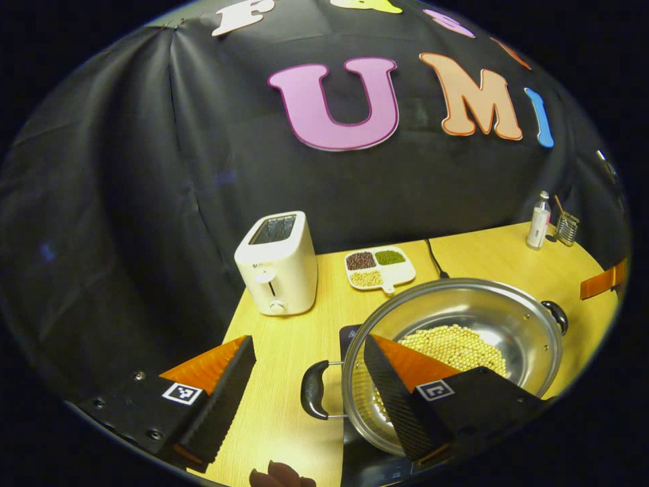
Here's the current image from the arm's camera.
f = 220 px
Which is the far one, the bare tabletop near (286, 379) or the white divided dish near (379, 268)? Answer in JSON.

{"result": "white divided dish"}

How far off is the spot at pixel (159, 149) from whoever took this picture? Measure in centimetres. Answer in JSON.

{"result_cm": 39.3}

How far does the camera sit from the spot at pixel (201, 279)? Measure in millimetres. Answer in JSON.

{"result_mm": 552}

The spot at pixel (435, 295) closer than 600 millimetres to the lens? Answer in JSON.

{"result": true}

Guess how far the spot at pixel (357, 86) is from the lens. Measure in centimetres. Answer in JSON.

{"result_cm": 38.4}

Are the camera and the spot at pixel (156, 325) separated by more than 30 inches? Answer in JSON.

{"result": false}

